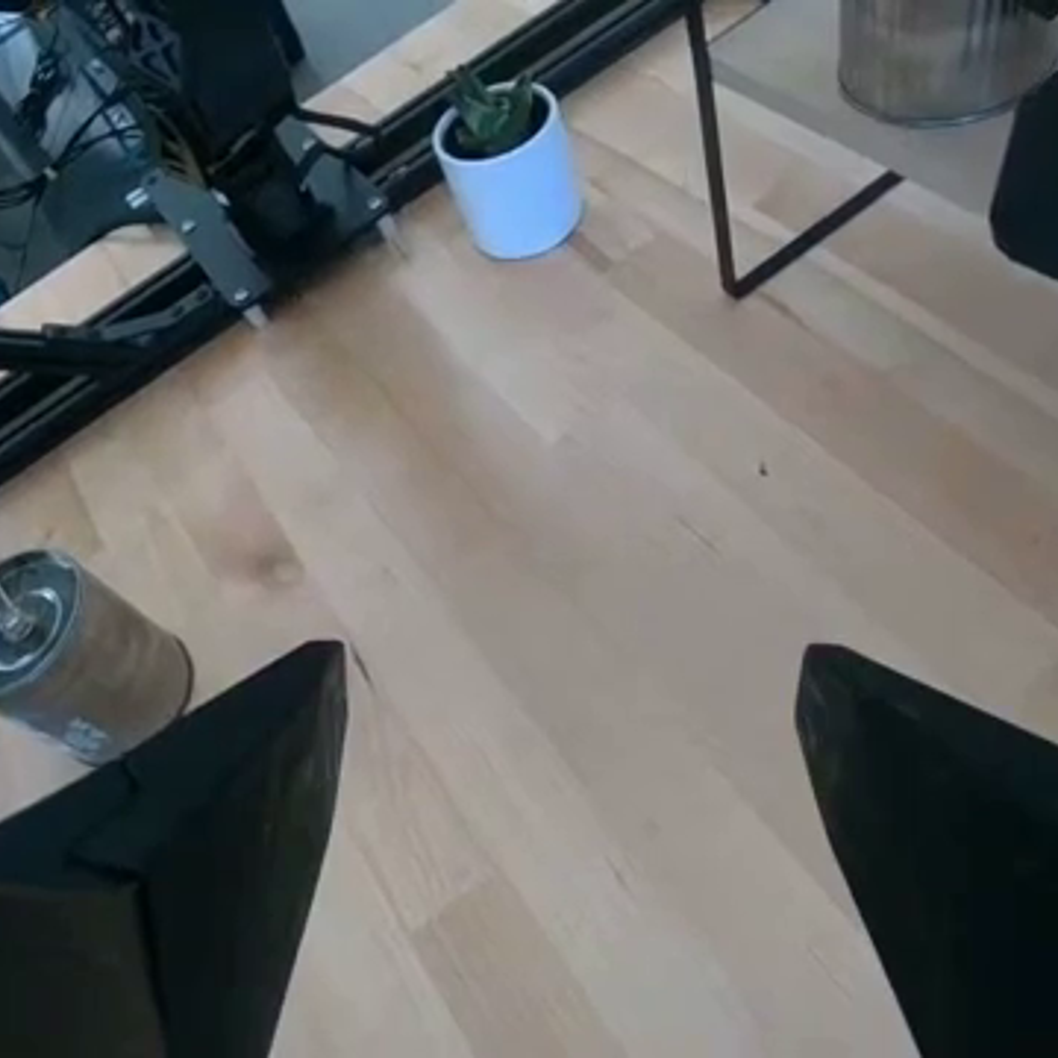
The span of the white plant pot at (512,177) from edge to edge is 7.4 cm.
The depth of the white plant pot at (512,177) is 54.3 cm.
